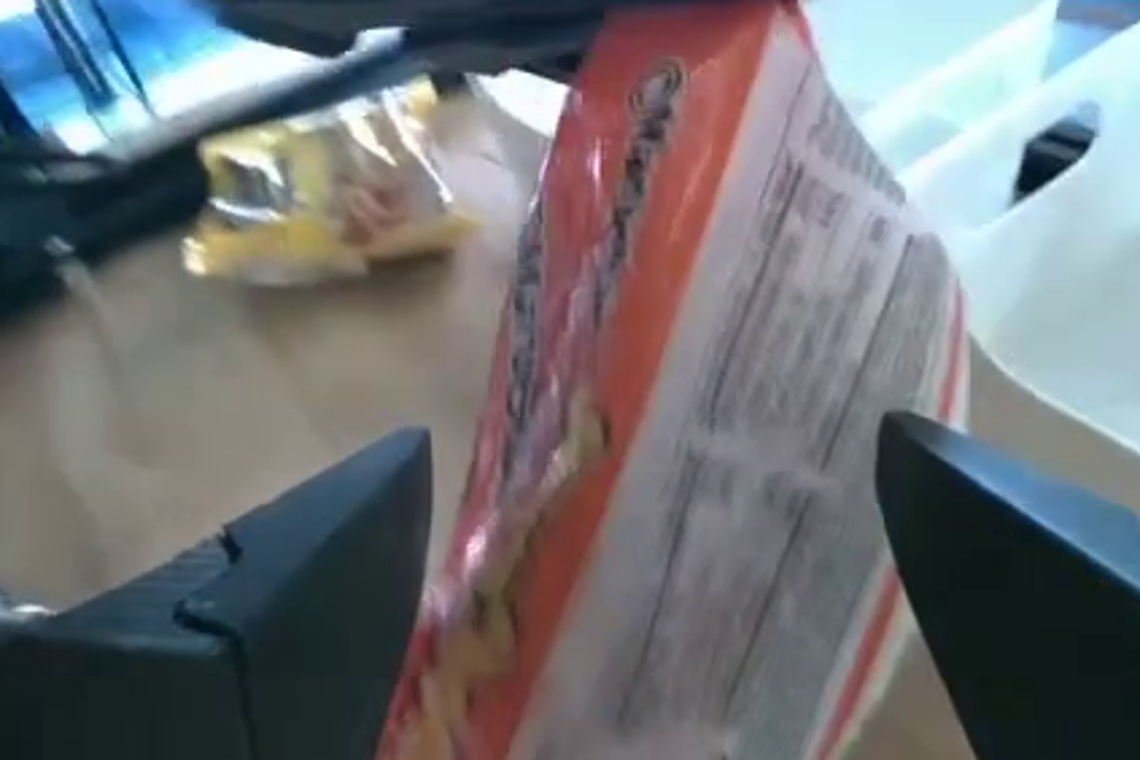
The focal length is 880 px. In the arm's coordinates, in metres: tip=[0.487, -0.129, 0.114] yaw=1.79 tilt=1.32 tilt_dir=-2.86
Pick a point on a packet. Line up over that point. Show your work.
Packet: at (723, 354)
Spot straight below the gripper: (661, 447)
Error right in the picture ≈ 0.009 m
Error up in the picture ≈ 0.003 m
Picture right, in the arm's axes = (cos(yaw), sin(yaw)) = (cos(1.79), sin(1.79)) = (-0.217, 0.976)
Picture up, in the arm's axes = (-sin(yaw), cos(yaw)) = (-0.976, -0.217)
Move = error right × picture right + error up × picture up = 0.009 × (-0.217, 0.976) + 0.003 × (-0.976, -0.217) = (-0.005, 0.008) m
Goal = tip + move = (0.487, -0.129) + (-0.005, 0.008) = (0.482, -0.121) m
Distance to move = √((-0.005)² + 0.008²) = 0.009 m
Lined up before moving (within 0.02 m)? 0.009 < 0.02, so yes
